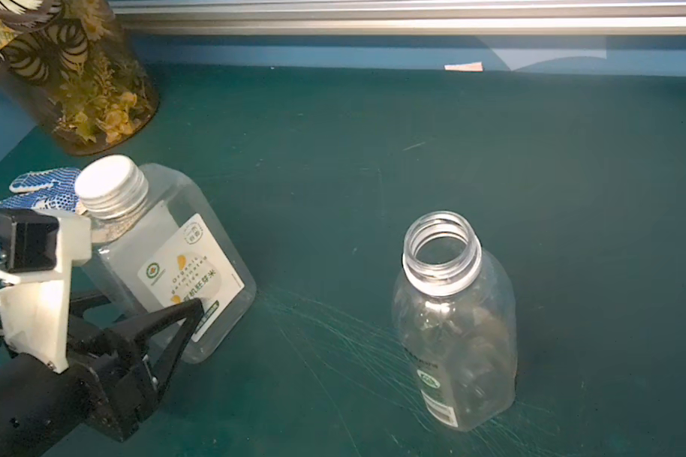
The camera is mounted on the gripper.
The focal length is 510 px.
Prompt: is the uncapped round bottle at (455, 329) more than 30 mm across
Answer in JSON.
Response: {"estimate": true}

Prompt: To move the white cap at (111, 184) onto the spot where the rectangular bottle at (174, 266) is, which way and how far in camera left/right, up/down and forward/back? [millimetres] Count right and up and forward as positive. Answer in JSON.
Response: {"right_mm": 23, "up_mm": -51, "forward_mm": 41}

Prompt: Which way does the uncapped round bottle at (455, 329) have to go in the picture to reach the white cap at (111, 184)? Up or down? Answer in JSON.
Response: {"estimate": "up"}

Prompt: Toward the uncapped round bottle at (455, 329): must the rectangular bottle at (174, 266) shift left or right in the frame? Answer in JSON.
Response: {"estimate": "right"}

